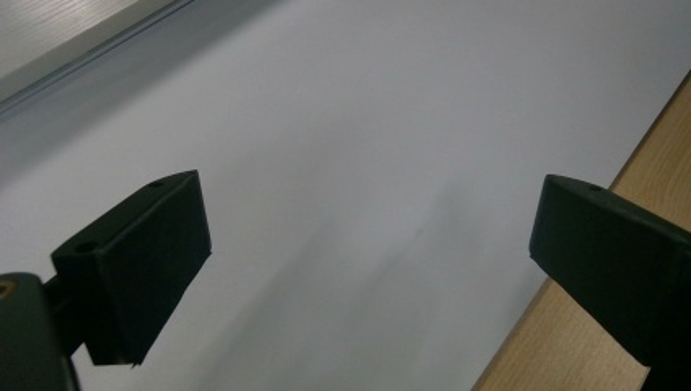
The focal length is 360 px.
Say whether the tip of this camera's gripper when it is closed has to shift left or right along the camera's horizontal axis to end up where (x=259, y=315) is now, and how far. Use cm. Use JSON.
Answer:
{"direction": "left", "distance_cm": 4.0}

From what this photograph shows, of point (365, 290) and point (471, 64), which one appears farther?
point (471, 64)

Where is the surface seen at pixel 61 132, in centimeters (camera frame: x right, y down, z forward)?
(-13.6, -3.0, 16.8)

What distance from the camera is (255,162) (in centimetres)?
15.7

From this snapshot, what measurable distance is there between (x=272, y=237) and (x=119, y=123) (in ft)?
0.330

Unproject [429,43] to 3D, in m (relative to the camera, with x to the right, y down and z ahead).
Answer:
(0.045, -0.083, 0.191)

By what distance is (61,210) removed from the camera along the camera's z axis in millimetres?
148

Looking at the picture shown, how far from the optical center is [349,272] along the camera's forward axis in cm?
13.1

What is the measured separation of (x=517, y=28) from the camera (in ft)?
0.639

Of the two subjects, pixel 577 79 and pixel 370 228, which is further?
pixel 577 79

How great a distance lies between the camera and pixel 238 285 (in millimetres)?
130

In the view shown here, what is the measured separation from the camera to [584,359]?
13.1 centimetres

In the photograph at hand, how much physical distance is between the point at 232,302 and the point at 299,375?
0.114ft

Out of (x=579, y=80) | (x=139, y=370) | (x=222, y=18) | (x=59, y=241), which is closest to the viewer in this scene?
(x=139, y=370)

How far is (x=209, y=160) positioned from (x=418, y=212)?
9.4cm

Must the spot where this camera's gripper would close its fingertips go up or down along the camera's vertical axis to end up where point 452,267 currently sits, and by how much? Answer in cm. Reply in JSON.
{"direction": "down", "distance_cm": 2.5}

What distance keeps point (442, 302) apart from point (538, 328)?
0.044 m

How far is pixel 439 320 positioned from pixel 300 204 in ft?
0.225

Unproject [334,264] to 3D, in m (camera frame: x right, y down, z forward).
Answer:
(-0.004, 0.026, 0.133)

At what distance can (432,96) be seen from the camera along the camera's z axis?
17.2cm

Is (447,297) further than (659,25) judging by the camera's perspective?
No

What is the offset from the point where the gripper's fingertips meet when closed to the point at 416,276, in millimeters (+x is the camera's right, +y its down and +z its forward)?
(16, 28, 18)

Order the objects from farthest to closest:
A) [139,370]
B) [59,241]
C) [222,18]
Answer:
[222,18]
[59,241]
[139,370]

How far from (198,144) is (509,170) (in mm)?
139

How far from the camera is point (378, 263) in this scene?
133 mm

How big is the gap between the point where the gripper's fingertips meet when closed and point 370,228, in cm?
3.0

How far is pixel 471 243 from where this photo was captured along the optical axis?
13.5cm
